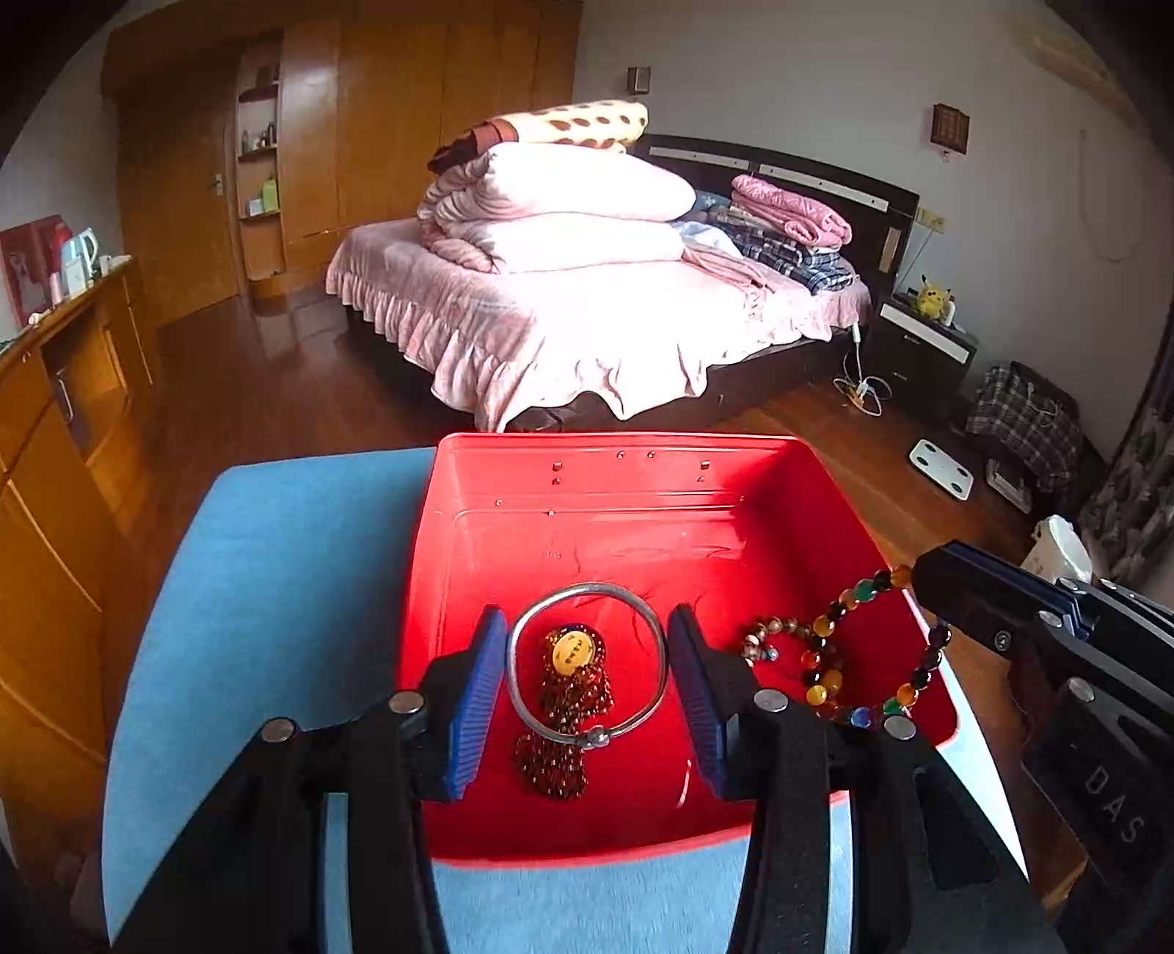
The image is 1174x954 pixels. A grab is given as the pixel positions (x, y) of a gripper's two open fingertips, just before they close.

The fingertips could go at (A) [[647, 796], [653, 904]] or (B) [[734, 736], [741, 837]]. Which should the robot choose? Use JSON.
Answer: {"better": "A", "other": "off_balance"}

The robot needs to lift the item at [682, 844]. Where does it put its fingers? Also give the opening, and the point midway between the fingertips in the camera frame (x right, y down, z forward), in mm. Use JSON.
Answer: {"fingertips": [[615, 826], [623, 884]], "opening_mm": 28, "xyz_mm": [13, 146, 142]}

